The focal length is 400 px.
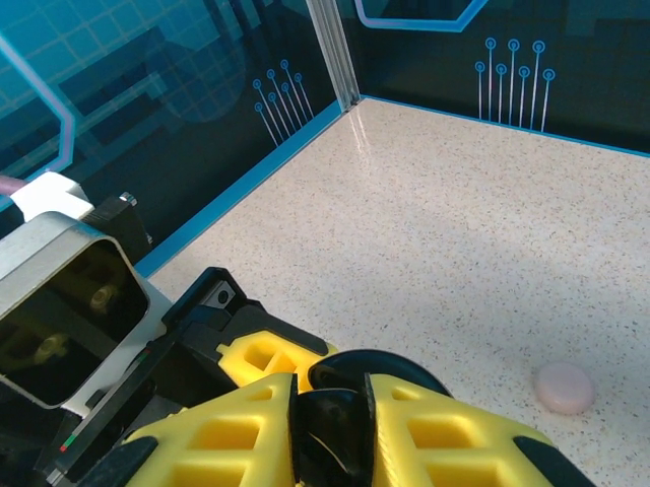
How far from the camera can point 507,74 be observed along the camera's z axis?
62.4cm

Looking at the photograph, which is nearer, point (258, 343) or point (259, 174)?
point (258, 343)

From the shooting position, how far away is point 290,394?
0.258ft

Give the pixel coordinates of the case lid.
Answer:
(381,367)

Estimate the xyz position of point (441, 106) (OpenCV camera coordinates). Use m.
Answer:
(0.222, -0.274, 0.767)

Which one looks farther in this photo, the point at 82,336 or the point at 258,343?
the point at 258,343

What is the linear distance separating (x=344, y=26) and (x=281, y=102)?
0.654 ft

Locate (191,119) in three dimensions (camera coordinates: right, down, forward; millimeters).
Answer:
(-241, -230, 708)

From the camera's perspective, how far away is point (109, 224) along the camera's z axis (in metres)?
0.123

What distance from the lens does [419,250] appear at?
545 millimetres

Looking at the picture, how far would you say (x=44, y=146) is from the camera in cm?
57.7

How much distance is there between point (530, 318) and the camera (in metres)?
0.437

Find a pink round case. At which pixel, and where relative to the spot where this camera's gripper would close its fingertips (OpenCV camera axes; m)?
[565, 389], offset (0.226, 0.100, 0.282)

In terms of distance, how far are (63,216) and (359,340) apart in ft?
1.339

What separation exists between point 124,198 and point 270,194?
61.3cm

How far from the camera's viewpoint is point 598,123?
0.577 m

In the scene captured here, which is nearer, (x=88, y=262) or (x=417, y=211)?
(x=88, y=262)

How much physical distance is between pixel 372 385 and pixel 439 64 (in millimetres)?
740

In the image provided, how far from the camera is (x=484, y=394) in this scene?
40.0 cm
